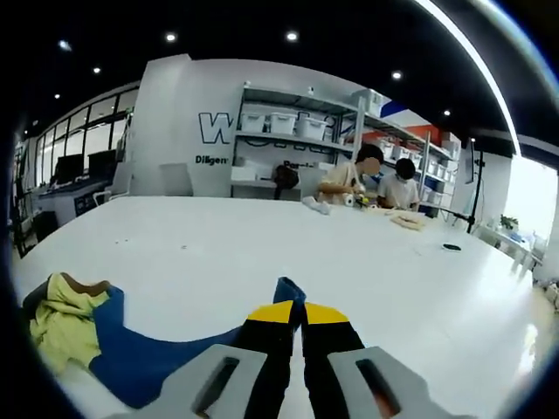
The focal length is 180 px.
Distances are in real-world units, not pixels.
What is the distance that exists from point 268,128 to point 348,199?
1363 millimetres

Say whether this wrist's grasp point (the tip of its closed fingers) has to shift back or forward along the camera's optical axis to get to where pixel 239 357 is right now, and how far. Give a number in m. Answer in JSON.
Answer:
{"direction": "back", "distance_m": 0.077}

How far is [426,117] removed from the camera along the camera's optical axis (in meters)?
2.898

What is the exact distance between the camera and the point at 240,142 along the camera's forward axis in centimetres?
235.8

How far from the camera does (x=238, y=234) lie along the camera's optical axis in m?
0.543

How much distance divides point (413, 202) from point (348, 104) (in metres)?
1.924

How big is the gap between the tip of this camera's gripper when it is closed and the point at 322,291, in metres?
0.231

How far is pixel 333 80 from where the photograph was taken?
233.7cm

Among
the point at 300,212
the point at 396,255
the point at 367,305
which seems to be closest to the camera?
the point at 367,305

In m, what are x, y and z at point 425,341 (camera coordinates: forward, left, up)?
(0.193, -0.227, -0.207)

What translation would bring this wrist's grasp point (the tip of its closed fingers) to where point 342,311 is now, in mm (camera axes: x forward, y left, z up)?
(156, -79, -106)

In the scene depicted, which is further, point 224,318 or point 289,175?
point 289,175

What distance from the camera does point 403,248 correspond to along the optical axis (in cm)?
56.6

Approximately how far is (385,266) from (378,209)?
0.826 m

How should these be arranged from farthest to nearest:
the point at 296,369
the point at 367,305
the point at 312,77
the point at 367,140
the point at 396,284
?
1. the point at 367,140
2. the point at 312,77
3. the point at 396,284
4. the point at 367,305
5. the point at 296,369

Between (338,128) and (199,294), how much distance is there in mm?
2921

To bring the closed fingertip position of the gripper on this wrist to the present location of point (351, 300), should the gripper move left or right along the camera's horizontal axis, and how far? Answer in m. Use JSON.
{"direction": "right", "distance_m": 0.103}

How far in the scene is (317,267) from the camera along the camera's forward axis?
41.8 cm

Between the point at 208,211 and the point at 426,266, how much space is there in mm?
824

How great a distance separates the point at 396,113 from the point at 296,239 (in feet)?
12.438

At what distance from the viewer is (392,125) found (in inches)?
85.93

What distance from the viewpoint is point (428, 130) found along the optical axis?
10.099 ft

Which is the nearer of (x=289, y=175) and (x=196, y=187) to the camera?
(x=289, y=175)

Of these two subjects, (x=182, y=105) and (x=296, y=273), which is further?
(x=182, y=105)

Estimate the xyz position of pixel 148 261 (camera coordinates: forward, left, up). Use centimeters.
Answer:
(32.3, 32.5, -9.8)

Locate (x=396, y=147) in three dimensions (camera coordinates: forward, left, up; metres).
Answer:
(2.364, -1.646, 1.111)

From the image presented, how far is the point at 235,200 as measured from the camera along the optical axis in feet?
3.095
